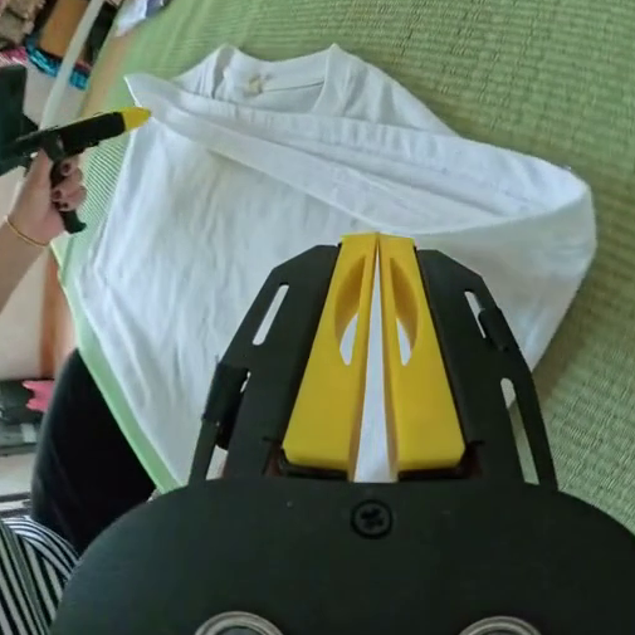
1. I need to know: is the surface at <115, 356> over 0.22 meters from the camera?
Yes.
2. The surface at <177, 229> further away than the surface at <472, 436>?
Yes.
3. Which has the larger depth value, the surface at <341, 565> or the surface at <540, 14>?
surface at <540, 14>
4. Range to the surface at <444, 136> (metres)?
0.19
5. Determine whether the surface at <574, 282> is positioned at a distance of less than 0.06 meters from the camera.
No.
